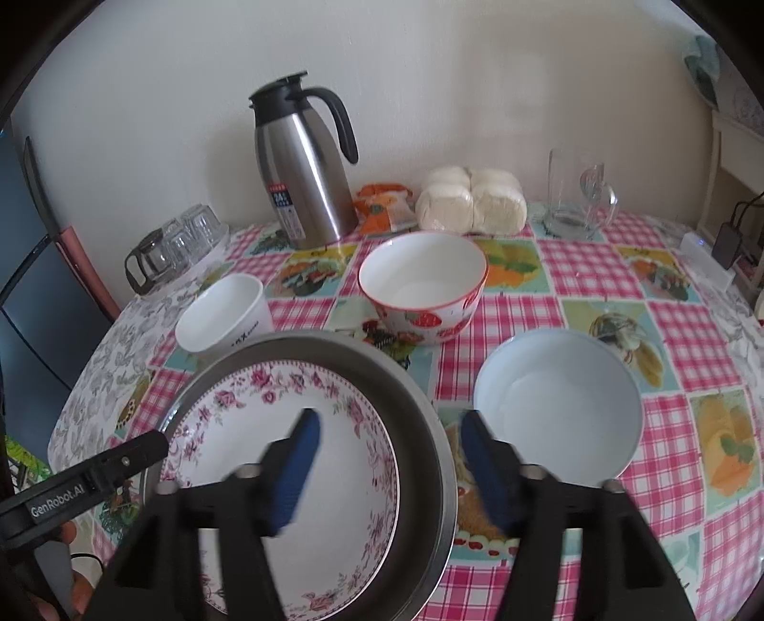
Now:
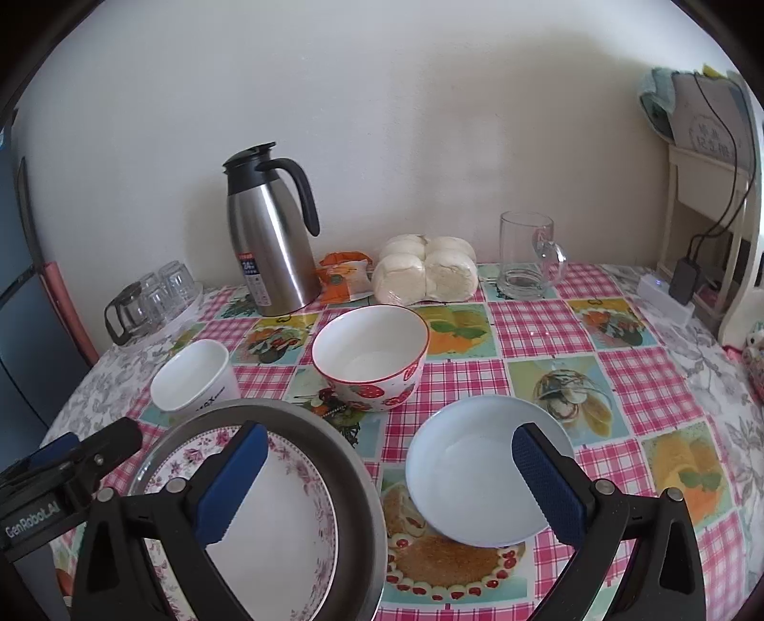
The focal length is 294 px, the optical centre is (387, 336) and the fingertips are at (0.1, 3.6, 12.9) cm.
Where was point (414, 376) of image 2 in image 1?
[473, 305]
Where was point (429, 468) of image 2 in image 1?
[496, 405]
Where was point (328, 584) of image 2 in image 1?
[388, 543]
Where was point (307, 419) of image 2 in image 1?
[360, 350]
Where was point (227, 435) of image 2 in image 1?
[263, 373]
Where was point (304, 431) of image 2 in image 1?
[357, 364]
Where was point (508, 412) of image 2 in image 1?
[574, 349]
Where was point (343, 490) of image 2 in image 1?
[402, 431]
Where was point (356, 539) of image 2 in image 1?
[416, 488]
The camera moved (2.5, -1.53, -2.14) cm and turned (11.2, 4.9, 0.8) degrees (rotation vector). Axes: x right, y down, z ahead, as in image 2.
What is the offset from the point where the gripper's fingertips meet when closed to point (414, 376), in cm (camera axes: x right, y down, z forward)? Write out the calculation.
In image 1: (473, 305)
Lens distortion: too large to triangulate
Depth by eye ≈ 25.6 cm
Right of the camera = (x − centre x) × depth / focal length = (414 − 387) × 25.6 / 294 = 2.4 cm
Down from the camera = (y − centre y) × depth / focal length = (376 − 336) × 25.6 / 294 = 3.5 cm
From the fingertips = (right, down, depth) − fingertips = (2.4, 3.5, 25.6) − (0.1, 3.6, 12.9) = (2.3, -0.1, 12.7) cm
Would closing now pinch that exact spot? no
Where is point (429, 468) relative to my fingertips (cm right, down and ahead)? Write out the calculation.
In image 1: (496, 405)
Lens distortion: small
Corrected for the turn = (496, 405) rotated by (-11.2, -4.9, -0.8) degrees = (476, 465)
Parallax in x = 476 − 429 = 47 px
Pixels from centre = 476 − 387 = 89 px
Depth = (focal length × move right − pixels from centre × move ahead) / parallax = (294 × 2.5 − 89 × (-2.14)) / 47 = (735 − (-190.46)) / 47 = 925.46 / 47 = 19.7 cm
Right of the camera ≈ 3.1 cm
Down from the camera ≈ 9.6 cm
From the fingertips = (right, down, depth) − fingertips = (3.1, 9.6, 19.7) − (0.1, 3.6, 12.9) = (3.0, 6.0, 6.8) cm
Would closing now pinch that exact spot? no
